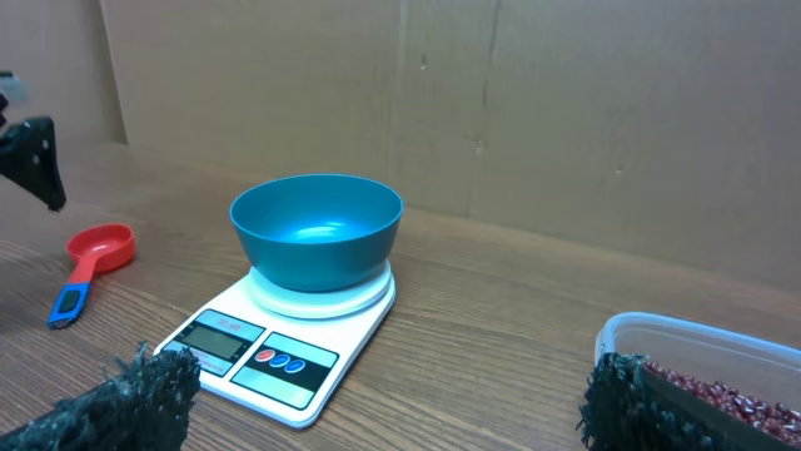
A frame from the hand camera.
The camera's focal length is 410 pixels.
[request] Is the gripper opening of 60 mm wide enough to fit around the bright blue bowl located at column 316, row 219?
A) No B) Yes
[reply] A) No
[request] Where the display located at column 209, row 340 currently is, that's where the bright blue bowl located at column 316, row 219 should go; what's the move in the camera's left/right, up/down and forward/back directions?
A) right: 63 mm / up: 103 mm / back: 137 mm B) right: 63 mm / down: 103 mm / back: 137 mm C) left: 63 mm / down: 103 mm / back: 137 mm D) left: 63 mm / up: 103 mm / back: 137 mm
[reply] C) left: 63 mm / down: 103 mm / back: 137 mm
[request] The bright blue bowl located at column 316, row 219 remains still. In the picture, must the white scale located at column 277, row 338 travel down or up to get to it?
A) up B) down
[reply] A) up
